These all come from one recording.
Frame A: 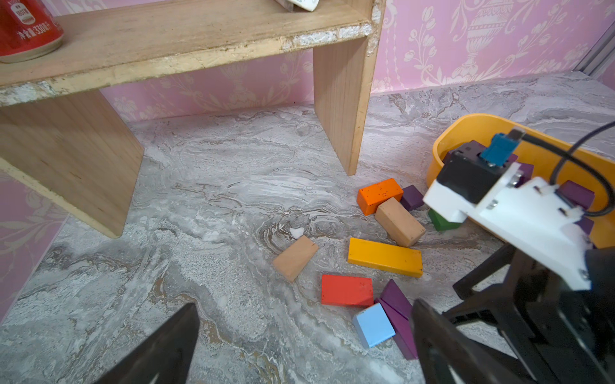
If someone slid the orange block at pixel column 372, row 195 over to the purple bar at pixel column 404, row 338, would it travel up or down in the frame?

down

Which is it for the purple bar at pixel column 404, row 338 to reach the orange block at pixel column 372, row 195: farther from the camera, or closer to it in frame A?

farther

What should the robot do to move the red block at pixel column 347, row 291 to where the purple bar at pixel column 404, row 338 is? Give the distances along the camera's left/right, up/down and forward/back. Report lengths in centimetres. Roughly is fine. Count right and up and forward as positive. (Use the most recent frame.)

+5, -2, -4

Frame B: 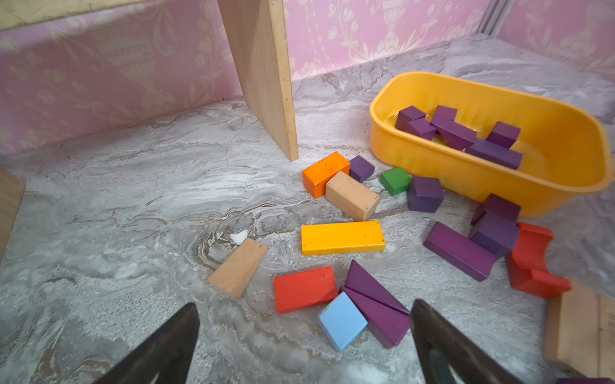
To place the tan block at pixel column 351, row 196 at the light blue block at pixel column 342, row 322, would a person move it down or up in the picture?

down

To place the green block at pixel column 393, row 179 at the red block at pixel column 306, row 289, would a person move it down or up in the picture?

down

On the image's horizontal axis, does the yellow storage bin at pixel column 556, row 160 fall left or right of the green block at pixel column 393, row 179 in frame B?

right

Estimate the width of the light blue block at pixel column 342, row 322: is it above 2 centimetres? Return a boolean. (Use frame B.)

True

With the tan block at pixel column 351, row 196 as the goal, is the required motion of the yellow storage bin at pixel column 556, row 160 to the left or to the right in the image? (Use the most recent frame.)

left

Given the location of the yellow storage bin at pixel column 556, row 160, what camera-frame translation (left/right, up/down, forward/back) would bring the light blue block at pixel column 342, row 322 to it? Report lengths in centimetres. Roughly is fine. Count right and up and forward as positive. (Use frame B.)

+30, +14, +10

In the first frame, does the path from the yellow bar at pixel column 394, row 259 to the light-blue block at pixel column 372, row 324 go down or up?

down

